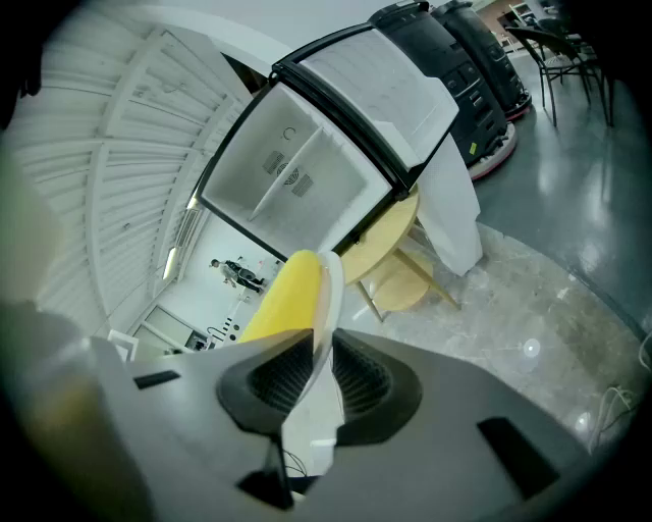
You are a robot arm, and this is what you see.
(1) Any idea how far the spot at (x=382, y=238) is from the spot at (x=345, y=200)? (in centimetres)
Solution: I'd say 28.9 centimetres.
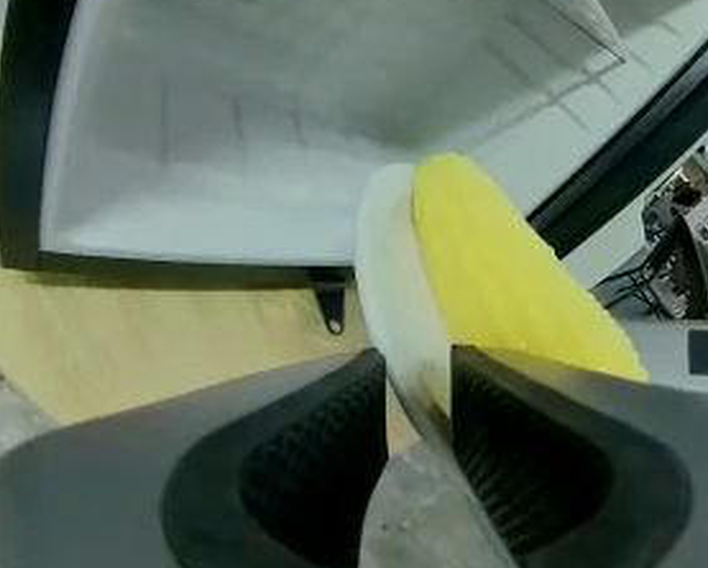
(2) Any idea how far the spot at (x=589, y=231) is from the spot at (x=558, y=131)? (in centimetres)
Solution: I'd say 10.5 centimetres.
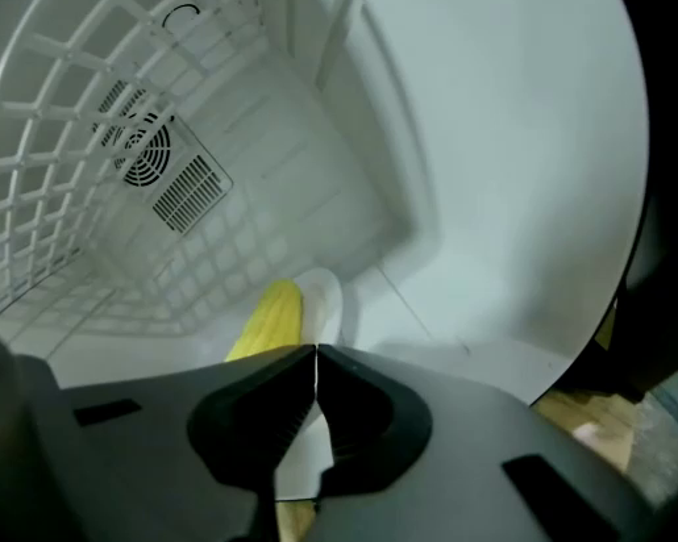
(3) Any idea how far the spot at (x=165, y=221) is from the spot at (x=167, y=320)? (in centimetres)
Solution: I'd say 15.6 centimetres.
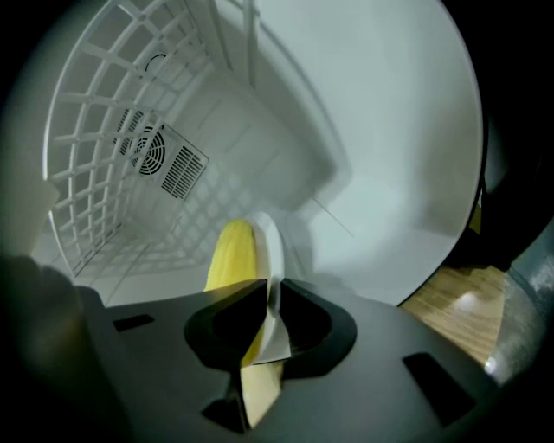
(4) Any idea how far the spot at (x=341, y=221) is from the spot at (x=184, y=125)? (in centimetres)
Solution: I'd say 25.3 centimetres.
